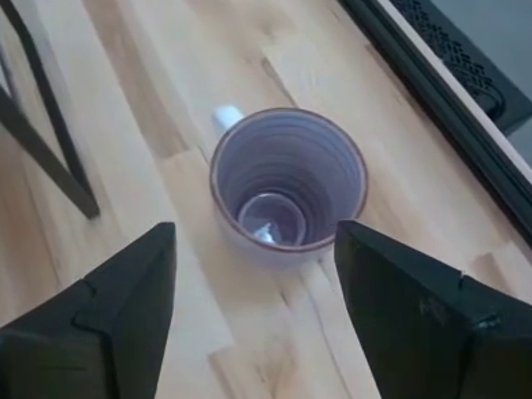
Q: Fingertips to the ribbed lavender mug: how far in inches? Leave out the unit.
A: 7.7
